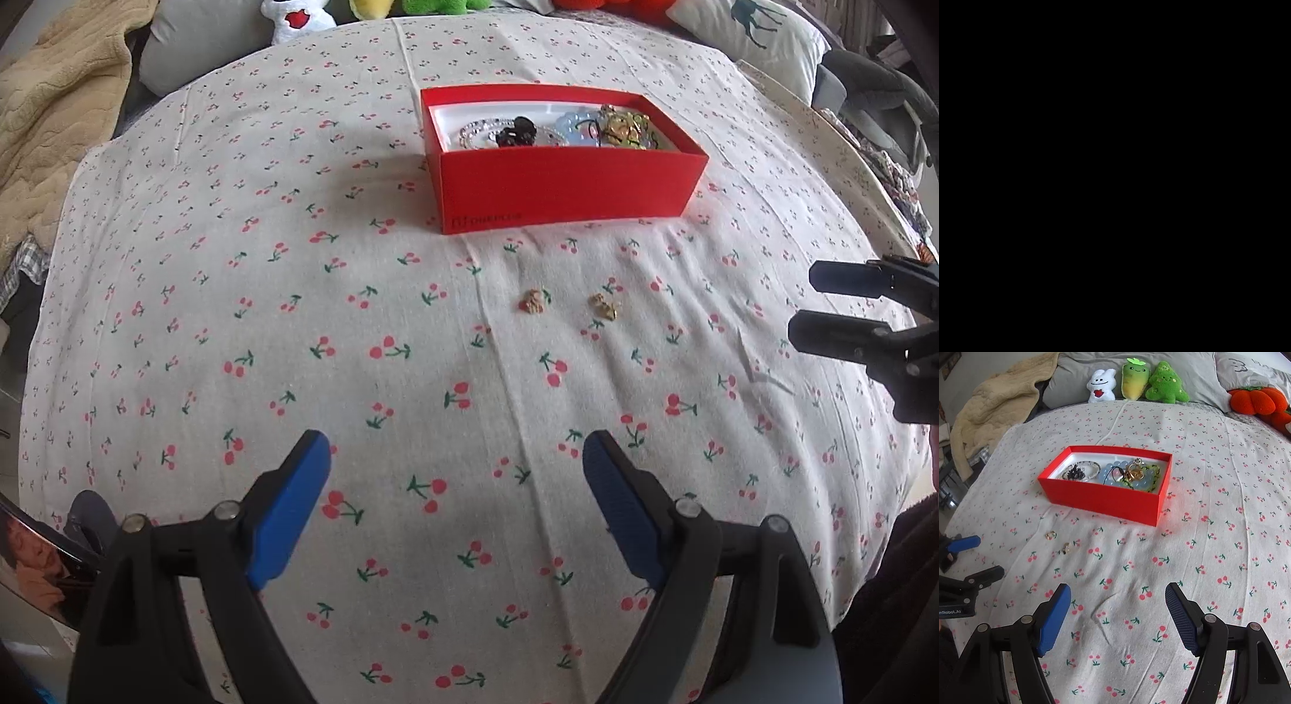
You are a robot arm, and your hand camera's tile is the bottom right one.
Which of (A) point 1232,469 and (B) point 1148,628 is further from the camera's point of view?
(A) point 1232,469

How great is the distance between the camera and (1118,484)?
0.206m

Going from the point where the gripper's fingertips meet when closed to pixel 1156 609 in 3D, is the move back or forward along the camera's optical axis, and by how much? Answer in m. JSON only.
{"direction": "forward", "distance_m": 0.022}

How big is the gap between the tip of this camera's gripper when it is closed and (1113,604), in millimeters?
44

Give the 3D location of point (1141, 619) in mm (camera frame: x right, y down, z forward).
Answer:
(26, 88, 142)

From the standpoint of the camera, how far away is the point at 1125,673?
10.9cm

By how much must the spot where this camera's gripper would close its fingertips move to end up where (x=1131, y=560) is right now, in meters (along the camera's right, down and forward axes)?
(0.016, -0.011, 0.062)

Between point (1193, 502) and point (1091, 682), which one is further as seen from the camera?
point (1193, 502)

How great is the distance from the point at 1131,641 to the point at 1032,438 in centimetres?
62.8

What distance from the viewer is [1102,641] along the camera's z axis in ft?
0.433

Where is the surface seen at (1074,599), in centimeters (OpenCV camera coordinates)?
(-4.4, 7.7, 16.6)

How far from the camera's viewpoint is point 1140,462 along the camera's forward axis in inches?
8.58

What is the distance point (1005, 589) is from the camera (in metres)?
0.179

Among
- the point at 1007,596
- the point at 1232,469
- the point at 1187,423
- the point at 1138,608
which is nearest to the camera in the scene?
the point at 1138,608

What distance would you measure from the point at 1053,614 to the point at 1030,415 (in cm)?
97.4

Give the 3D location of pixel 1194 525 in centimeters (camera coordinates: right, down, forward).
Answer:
(10.2, -0.4, 19.8)

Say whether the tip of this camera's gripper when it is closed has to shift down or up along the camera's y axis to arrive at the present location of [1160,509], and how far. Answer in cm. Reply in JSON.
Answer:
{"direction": "up", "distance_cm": 7.1}

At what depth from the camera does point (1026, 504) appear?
267 millimetres

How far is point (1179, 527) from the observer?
0.656ft

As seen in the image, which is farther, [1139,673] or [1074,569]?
[1074,569]

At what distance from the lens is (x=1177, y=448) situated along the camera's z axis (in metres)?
0.301

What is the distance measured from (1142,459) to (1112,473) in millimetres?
52

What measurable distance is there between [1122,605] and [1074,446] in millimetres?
259

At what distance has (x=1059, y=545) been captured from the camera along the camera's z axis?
0.709 ft

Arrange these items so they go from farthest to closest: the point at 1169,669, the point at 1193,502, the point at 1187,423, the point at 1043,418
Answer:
the point at 1043,418
the point at 1187,423
the point at 1193,502
the point at 1169,669

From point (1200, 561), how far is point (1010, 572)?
0.247 metres

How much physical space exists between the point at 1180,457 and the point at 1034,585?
31.0 centimetres
